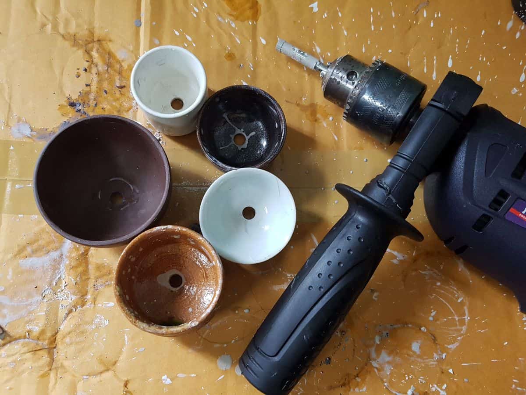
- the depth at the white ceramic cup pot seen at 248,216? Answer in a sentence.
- Seen from the camera, the white ceramic cup pot seen at 248,216 lies at a depth of 402 millimeters.
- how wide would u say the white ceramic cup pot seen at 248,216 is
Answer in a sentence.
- In reality, the white ceramic cup pot seen at 248,216 is 62 millimeters wide.
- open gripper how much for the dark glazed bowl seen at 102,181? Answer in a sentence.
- A gripper closing on the dark glazed bowl seen at 102,181 needs an opening of about 88 millimeters.
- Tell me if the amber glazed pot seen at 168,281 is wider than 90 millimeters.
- No
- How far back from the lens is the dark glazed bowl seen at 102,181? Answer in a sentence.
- The photo places the dark glazed bowl seen at 102,181 at a depth of 399 millimeters.
